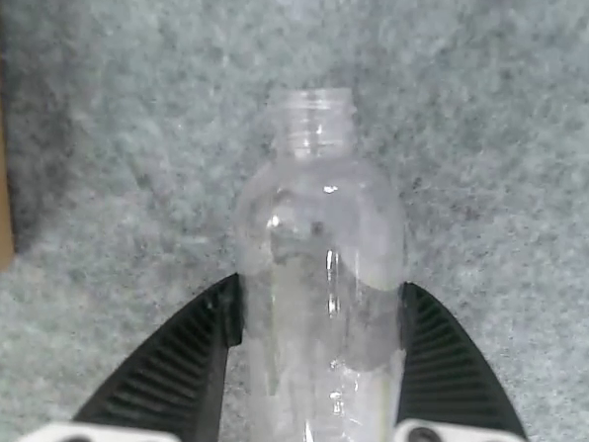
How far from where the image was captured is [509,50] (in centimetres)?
12.4

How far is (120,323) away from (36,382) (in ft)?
0.12

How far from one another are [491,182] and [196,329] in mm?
96

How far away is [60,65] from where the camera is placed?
12.1 centimetres

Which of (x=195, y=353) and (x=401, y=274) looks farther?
(x=401, y=274)

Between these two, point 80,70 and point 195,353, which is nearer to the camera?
point 195,353

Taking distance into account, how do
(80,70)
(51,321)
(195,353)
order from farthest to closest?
(51,321) > (80,70) > (195,353)

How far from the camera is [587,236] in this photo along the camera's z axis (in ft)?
0.46

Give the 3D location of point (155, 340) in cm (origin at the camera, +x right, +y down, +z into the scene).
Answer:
(-3.1, 2.7, 10.2)

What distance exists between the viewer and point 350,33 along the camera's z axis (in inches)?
4.76

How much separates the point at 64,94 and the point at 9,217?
0.04 metres

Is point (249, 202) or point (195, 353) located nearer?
point (195, 353)

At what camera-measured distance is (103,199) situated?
0.13 metres

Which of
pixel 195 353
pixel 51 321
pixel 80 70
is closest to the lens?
pixel 195 353

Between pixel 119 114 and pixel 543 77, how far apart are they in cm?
12.0

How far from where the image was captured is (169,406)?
0.09 m

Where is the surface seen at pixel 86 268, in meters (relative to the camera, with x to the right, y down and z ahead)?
(-0.063, 0.014, 0.138)

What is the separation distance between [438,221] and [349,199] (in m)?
0.03

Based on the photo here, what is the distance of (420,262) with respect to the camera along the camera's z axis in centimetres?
14.2

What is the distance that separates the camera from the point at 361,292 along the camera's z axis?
0.415ft

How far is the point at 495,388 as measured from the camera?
0.292ft

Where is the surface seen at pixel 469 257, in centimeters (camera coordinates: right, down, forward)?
(5.6, 1.2, 14.2)

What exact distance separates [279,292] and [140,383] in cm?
4.6
